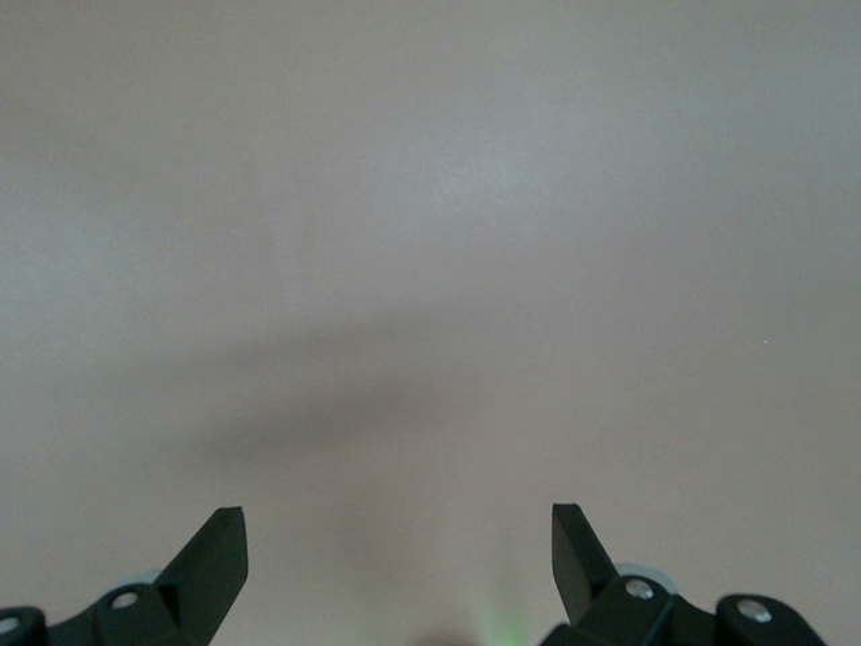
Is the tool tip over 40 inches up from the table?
no
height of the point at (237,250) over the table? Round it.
0 inches
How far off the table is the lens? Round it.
24 inches
